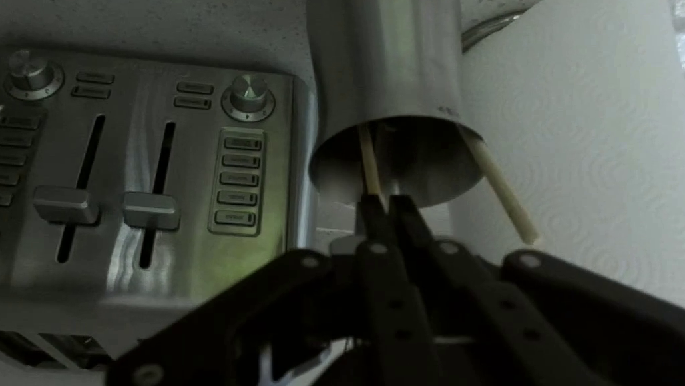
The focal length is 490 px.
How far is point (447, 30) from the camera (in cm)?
23.8
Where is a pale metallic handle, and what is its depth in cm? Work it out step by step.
Location: (65, 206)
Edge pixels: (64, 223), (68, 187)
Size in pixels = √((68 - 64)² + (223 - 187)²) = 36 px
Actual size ≈ 2.1 cm
Depth = focal length · actual size / size in pixels = 490 · 2.1 / 36 = 28.6 cm
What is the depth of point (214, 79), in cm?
35.6
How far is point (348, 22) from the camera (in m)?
0.243
